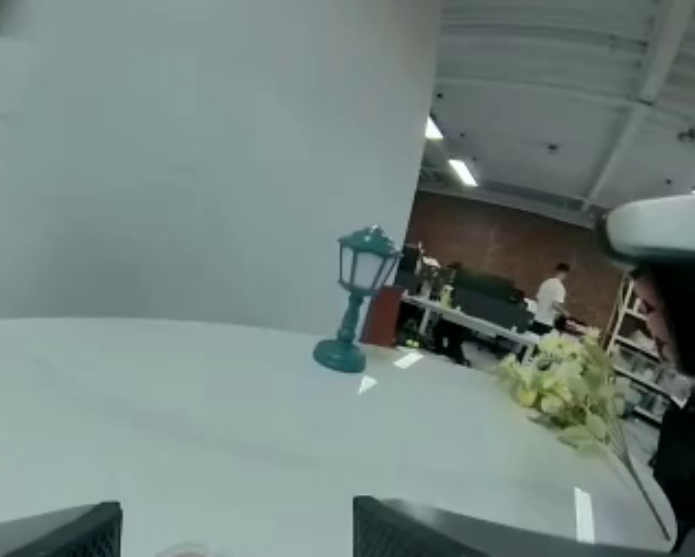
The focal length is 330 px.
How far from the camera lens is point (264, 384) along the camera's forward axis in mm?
339

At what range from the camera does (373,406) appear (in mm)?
359

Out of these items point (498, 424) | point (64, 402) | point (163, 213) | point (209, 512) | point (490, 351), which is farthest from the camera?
point (490, 351)

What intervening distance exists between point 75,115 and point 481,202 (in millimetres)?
5984

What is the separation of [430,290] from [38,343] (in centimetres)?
386.5

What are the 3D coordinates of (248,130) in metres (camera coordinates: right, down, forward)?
(-0.245, -0.408, 0.852)

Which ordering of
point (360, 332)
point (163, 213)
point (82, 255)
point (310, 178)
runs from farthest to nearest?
point (360, 332) > point (310, 178) > point (163, 213) > point (82, 255)

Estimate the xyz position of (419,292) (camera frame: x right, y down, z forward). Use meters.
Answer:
(0.829, 0.154, 3.937)

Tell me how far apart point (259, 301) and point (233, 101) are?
0.59 m

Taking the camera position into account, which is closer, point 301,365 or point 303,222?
point 301,365

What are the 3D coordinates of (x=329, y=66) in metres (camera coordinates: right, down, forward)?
(-0.025, -0.727, 1.093)

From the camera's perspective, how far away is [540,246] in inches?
213.58

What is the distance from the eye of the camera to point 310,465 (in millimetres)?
231

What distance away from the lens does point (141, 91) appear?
0.57m

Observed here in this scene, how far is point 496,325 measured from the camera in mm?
3547

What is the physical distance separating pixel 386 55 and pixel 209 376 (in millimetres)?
1573

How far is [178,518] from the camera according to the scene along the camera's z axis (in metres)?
0.14

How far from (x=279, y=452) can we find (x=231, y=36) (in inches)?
36.76

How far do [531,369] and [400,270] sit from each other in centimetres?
342.9

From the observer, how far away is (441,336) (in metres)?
4.05

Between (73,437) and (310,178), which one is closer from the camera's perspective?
(73,437)

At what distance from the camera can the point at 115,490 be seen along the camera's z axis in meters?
0.14
